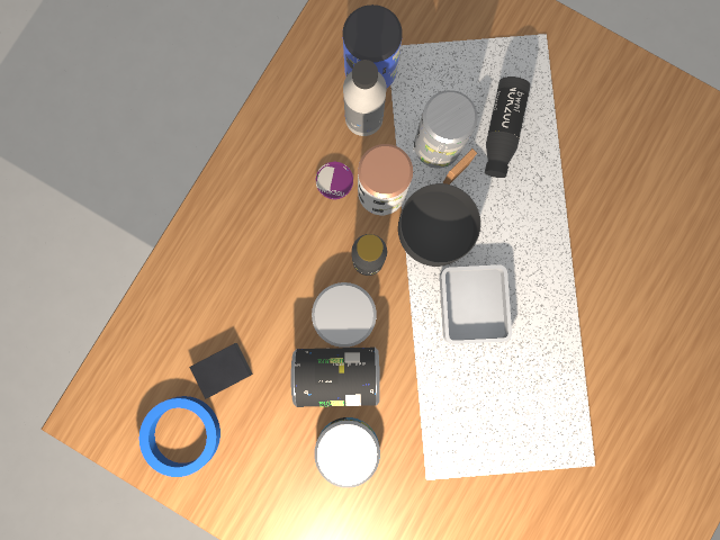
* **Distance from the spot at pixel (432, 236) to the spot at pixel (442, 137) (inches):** 6.1
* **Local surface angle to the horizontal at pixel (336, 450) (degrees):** 0
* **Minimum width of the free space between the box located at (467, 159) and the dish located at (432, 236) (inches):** 0.3
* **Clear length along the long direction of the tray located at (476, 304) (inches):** 3.6
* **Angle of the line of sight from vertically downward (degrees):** 5
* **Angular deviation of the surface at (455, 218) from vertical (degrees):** 90
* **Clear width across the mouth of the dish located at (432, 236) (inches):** 4.0
